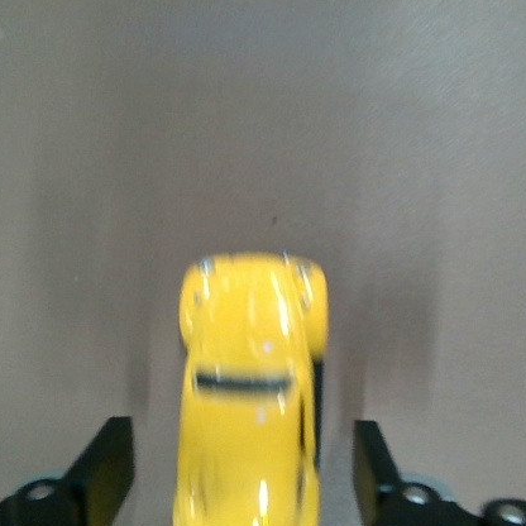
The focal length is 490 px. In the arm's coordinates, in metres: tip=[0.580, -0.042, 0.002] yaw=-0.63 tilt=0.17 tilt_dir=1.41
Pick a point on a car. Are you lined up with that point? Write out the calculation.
Car: at (249, 397)
Where the gripper would land: (246, 439)
Offset right in the image ≈ 0.005 m
Offset up in the image ≈ 0.021 m
Image right, in the arm's axes = (cos(yaw), sin(yaw)) = (cos(-0.63), sin(-0.63)) = (0.808, -0.589)
Image up, in the arm's axes = (-sin(yaw), cos(yaw)) = (0.589, 0.808)
Move = offset right × image right + offset up × image up = 0.005 × (0.808, -0.589) + 0.021 × (0.589, 0.808) = (0.016, 0.014) m
New position = tip + move = (0.580, -0.042) + (0.016, 0.014) = (0.596, -0.028) m
Length of the move = √(0.016² + 0.014²) = 0.021 m
Lined up (within 0.02 m)? 0.021 ≥ 0.02, so no
